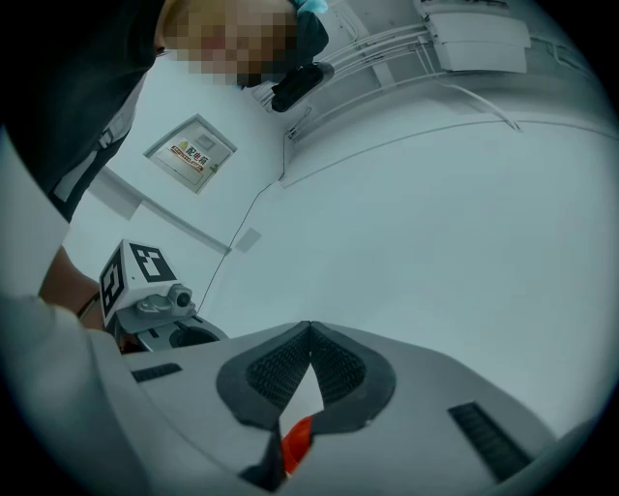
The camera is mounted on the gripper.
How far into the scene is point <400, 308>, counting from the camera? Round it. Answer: 35cm, roughly.
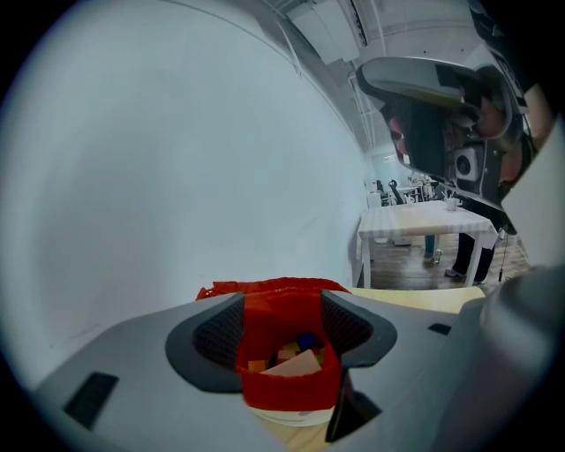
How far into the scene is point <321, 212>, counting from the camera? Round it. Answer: 67cm, roughly.
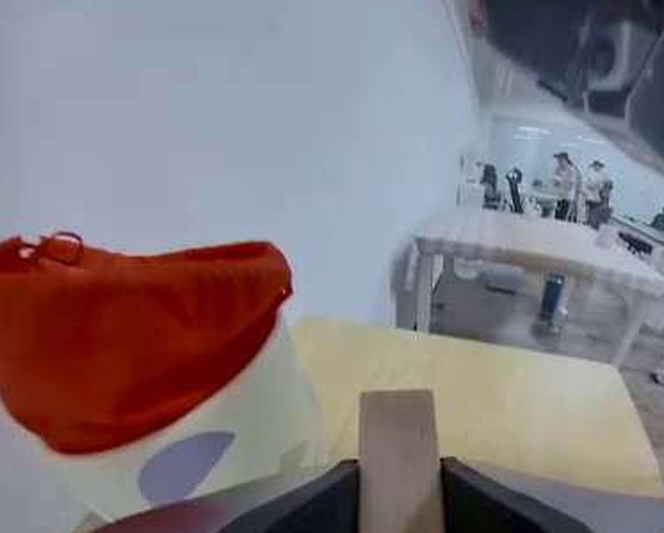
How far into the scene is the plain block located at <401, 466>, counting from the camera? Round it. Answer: 8cm, roughly.
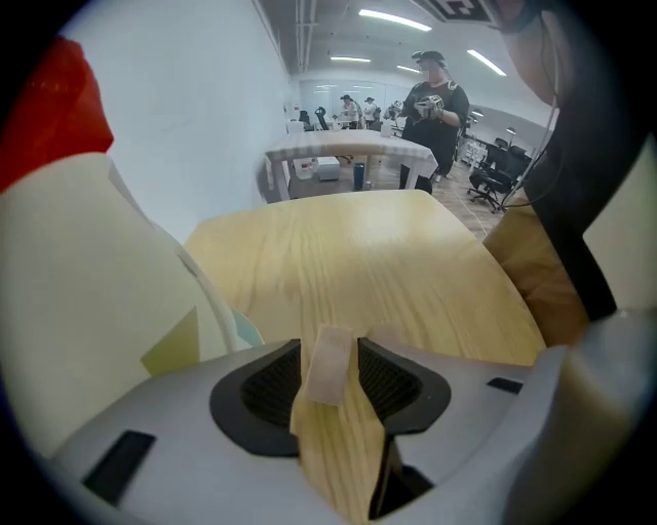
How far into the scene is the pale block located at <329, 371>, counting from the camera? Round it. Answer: 11cm, roughly.
